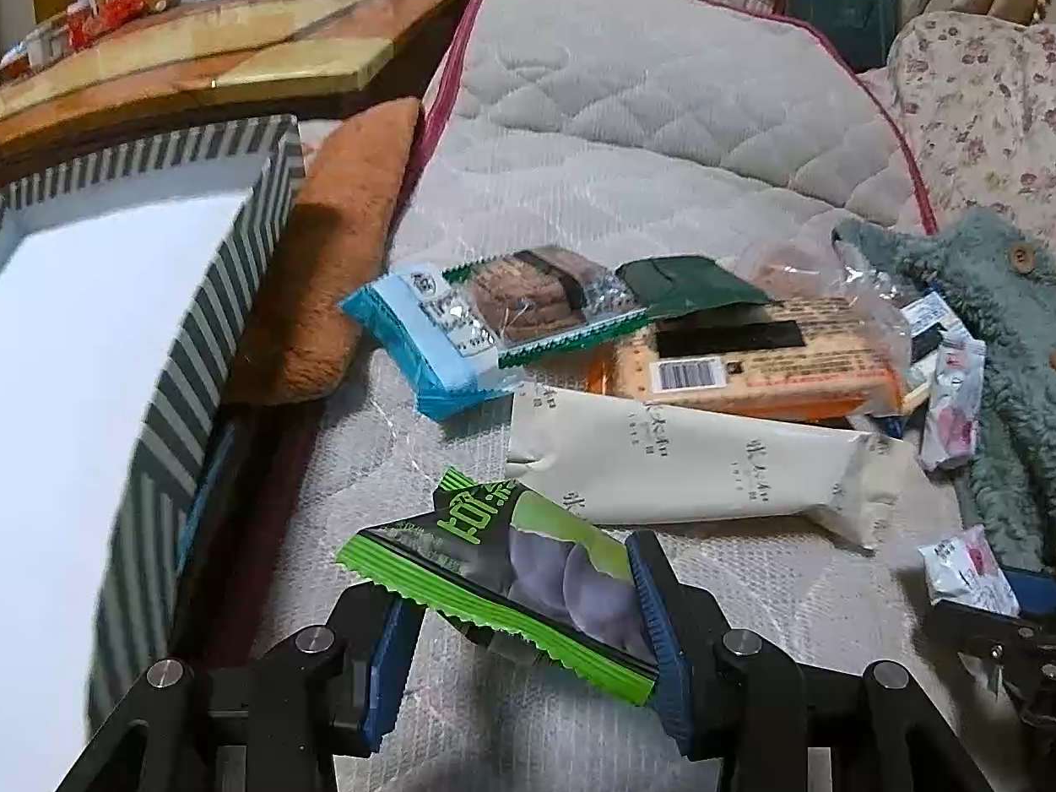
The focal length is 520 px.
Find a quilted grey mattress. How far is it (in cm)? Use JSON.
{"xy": [617, 149], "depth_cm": 39.3}
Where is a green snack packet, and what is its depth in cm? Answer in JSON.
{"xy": [473, 554], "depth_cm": 8.7}
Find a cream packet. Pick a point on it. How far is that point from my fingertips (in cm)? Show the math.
Where the fingertips would meet: at (525, 555), depth ≈ 13.1 cm
Cream packet: at (693, 469), depth ≈ 16.0 cm
Ahead = object depth − fingertip depth = 16.0 − 13.1 = 2.9 cm
Right of the fingertips ≈ 5.4 cm
Down from the fingertips ≈ -1.9 cm
Straight-line distance = √(ahead² + right² + down²) = √(2.9² + 5.4² + (-1.9)²) = 6.4 cm
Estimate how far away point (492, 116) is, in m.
0.390
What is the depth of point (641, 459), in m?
0.160
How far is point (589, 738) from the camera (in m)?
0.126
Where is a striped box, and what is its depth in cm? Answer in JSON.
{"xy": [229, 275], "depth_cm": 14.8}
